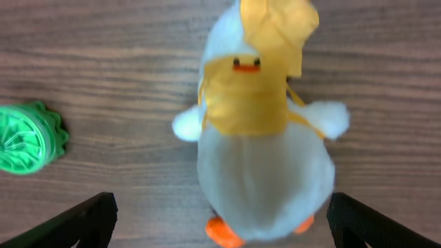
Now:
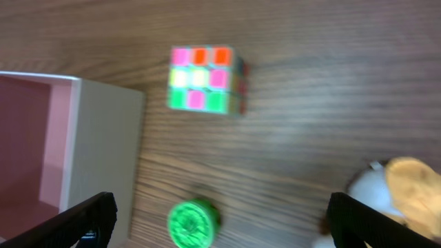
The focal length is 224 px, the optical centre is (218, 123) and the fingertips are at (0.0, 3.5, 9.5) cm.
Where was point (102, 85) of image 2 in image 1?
out of view
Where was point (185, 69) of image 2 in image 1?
out of view
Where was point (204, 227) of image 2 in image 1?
[31, 135]
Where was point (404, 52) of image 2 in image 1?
out of view
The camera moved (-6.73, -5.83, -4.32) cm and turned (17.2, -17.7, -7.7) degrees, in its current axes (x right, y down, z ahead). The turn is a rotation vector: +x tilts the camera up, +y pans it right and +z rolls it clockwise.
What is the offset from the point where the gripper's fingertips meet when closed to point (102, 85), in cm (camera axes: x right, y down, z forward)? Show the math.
Same point in image 1: out of view, so can't triangulate
Estimated depth ≈ 22.4 cm
Right of the camera = (x - centre x) × depth / focal length = (102 - 218) × 22.4 / 224 = -11.6 cm
Down from the camera = (y - centre y) × depth / focal length = (85 - 123) × 22.4 / 224 = -3.8 cm
Offset = (right, down, depth) - fingertips = (-11.6, -3.8, 22.4) - (0.0, 3.5, 9.5) = (-11.6, -7.3, 12.9) cm
If I closed now, would that point be between the fingertips? no
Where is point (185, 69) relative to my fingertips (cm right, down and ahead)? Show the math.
Same point in image 1: out of view, so can't triangulate
Estimated depth ≈ 19.8 cm
Right of the camera = (x - centre x) × depth / focal length = (185 - 218) × 19.8 / 224 = -2.9 cm
Down from the camera = (y - centre y) × depth / focal length = (69 - 123) × 19.8 / 224 = -4.8 cm
Offset = (right, down, depth) - fingertips = (-2.9, -4.8, 19.8) - (0.0, 3.5, 9.5) = (-2.9, -8.3, 10.3) cm
If I closed now, would that point be between the fingertips? no
